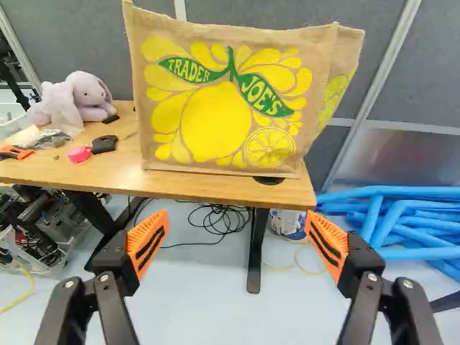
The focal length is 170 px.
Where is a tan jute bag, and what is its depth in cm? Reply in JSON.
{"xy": [227, 108], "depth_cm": 41.0}
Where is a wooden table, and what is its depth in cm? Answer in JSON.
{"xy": [215, 188], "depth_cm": 43.1}
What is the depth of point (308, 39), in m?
0.322
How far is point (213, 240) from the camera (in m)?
1.074
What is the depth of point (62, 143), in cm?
56.8
